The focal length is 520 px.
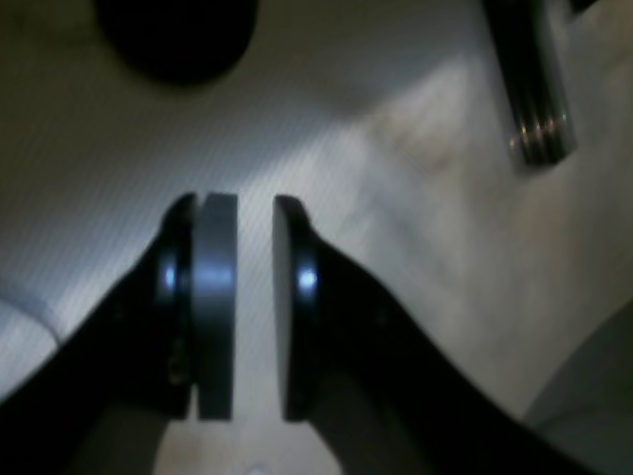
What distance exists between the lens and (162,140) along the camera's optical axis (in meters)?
0.250

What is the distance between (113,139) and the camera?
0.239m

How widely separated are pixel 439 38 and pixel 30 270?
0.854 feet

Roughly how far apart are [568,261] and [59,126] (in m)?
0.354

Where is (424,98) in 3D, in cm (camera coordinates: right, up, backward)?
(6.1, 8.2, -32.5)

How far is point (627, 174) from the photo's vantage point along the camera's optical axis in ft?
1.402

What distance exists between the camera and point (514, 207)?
372 mm

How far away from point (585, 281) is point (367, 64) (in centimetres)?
24.4

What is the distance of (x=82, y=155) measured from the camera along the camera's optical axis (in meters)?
0.232

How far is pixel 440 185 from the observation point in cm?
33.9

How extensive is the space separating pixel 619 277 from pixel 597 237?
45mm

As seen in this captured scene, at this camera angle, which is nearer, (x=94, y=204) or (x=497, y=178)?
(x=94, y=204)

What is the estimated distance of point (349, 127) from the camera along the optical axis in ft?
0.990

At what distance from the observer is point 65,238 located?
231 mm

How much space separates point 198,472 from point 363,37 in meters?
0.257

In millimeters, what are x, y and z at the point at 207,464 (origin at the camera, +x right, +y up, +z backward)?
(-61, -126, -276)

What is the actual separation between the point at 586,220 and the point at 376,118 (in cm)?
19.8

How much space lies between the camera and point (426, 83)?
0.325 meters

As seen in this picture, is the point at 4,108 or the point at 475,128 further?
the point at 475,128

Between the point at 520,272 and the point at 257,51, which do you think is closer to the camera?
the point at 257,51

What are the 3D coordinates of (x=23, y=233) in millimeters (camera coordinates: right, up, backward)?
(-134, 2, -222)
